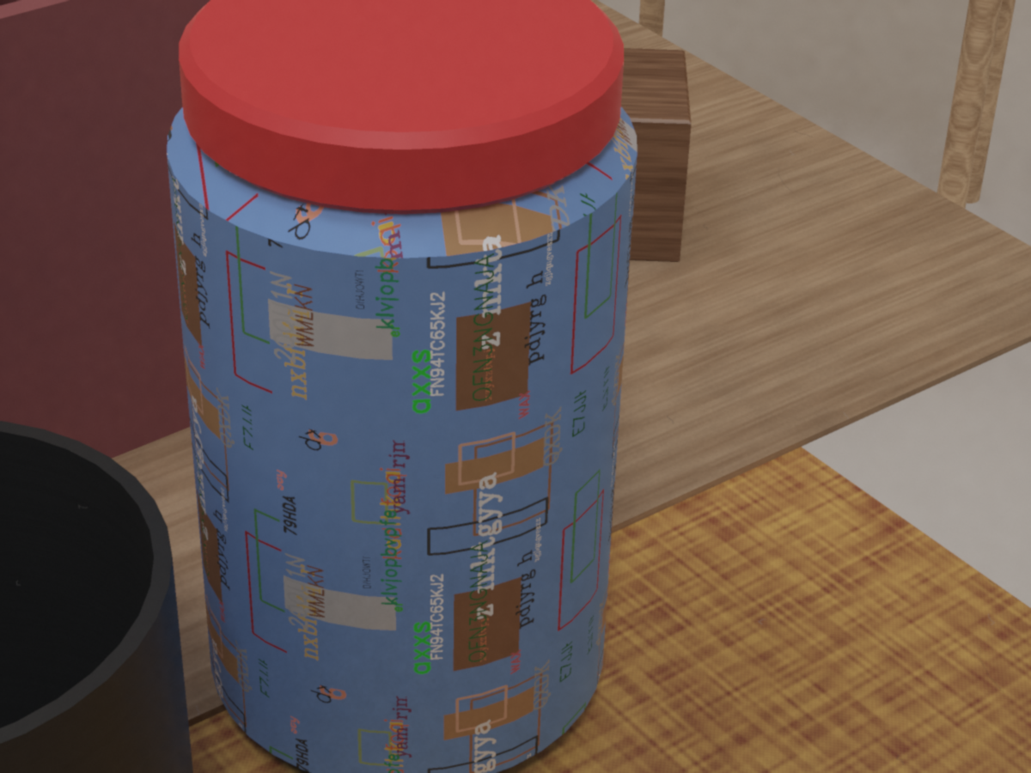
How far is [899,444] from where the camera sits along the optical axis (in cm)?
187.2

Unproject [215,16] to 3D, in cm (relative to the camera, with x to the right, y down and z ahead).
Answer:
(-5.2, -6.5, 34.8)

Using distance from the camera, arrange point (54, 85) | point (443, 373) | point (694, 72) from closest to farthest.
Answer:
point (443, 373) < point (54, 85) < point (694, 72)

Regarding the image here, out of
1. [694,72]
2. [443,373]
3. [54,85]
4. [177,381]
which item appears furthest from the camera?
[694,72]

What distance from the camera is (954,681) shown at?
0.433 meters

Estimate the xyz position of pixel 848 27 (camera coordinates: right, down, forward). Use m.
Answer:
(0.439, -0.474, 2.628)

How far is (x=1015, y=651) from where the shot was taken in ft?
1.447

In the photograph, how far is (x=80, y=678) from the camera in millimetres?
388

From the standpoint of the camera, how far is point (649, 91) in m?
0.557

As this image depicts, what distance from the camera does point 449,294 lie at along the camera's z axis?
32.7 centimetres

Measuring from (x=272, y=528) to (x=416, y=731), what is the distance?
52mm

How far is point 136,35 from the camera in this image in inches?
17.09

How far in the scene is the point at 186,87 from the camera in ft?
1.096

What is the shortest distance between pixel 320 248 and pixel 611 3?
2.405 meters

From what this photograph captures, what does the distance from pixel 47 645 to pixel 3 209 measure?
10.3cm

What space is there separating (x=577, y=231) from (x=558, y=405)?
35mm

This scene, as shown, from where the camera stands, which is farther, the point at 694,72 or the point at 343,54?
the point at 694,72

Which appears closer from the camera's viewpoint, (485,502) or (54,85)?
(485,502)

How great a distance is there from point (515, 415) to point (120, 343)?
0.157m

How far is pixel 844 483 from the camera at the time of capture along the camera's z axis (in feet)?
1.606

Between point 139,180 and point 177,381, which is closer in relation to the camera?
point 139,180

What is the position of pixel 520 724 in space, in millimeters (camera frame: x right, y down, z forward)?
(1, 67, 392)

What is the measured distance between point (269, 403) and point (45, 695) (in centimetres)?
9.1
